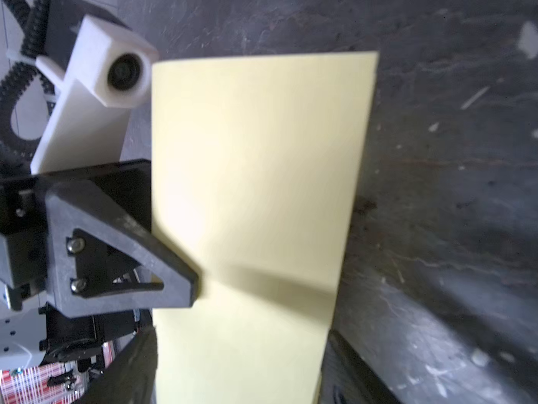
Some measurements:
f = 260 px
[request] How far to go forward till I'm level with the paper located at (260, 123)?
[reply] 0.9 in
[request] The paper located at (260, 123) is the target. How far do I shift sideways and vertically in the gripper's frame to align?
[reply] 0.3 in right, 2.7 in up
